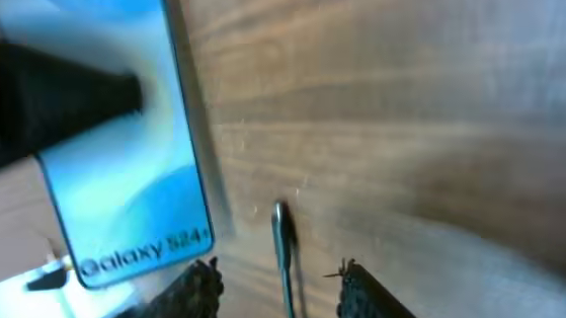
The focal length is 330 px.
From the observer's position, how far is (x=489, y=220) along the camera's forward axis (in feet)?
0.293

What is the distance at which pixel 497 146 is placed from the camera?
8.2 centimetres

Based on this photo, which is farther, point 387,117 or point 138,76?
point 138,76

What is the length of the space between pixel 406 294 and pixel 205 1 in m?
0.156

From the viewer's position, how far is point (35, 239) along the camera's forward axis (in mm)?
774

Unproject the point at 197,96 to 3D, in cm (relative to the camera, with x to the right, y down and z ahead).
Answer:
(-5.1, -3.7, 19.5)

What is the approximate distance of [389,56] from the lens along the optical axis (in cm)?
9.6

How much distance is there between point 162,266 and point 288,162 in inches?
4.07

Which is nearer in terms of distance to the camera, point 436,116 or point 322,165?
point 436,116

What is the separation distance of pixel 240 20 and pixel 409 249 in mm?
115

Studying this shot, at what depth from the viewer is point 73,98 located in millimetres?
150

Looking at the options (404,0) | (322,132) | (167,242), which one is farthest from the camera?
(167,242)

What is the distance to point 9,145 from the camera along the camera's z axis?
0.458 feet

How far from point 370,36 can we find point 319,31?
21mm

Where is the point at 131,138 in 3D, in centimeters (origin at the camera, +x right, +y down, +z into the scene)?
(-8.0, -1.1, 17.2)

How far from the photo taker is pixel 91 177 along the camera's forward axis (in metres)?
0.168

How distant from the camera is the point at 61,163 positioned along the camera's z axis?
16.2 cm

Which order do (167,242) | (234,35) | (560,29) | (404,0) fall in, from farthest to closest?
1. (167,242)
2. (234,35)
3. (404,0)
4. (560,29)

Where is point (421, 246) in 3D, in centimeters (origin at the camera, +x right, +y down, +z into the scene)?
(4.6, 2.9, 10.9)

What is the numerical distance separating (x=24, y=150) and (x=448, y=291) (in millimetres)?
178

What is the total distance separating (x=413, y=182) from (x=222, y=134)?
0.115 metres

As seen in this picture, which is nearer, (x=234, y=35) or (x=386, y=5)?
(x=386, y=5)

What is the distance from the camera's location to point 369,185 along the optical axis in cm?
11.8
